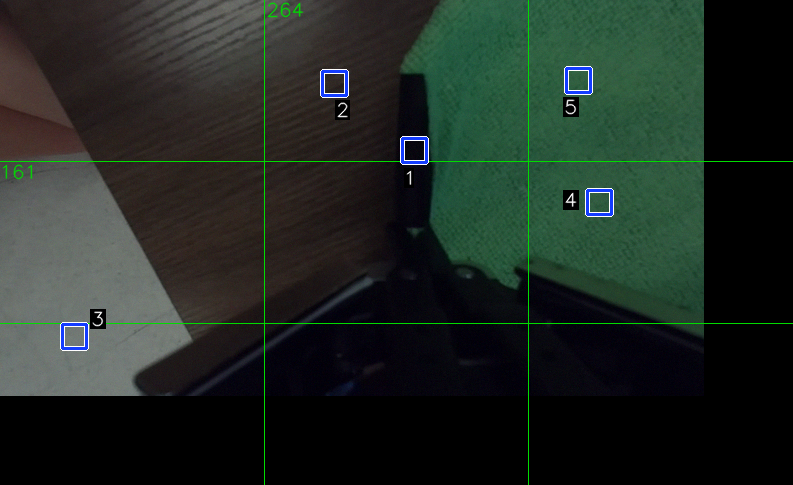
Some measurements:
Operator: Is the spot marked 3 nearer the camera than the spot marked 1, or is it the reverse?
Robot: The spot marked 1
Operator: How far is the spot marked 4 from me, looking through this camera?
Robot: 19.6 cm
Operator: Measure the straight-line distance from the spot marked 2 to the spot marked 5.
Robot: 9.3 cm
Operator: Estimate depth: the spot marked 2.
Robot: 19.0 cm
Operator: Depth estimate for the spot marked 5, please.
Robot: 18.6 cm
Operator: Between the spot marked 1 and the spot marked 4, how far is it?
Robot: 8.6 cm
